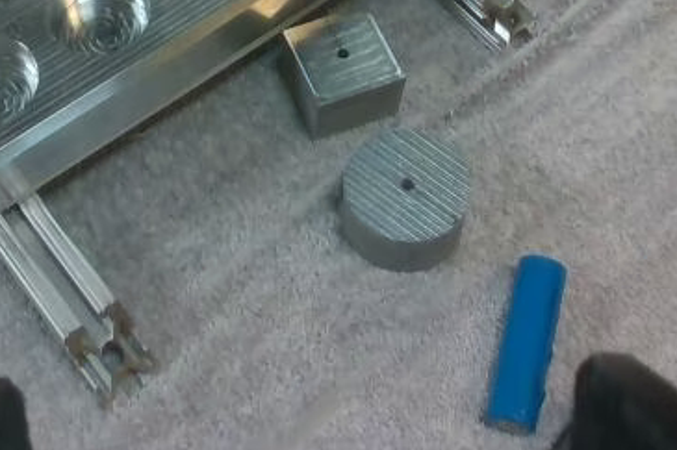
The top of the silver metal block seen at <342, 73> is 1.2 in above the work surface.
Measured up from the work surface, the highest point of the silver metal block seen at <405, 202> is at 1.1 in.
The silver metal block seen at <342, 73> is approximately 1.7 in in width.
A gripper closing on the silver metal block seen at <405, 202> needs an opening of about 1.8 in.
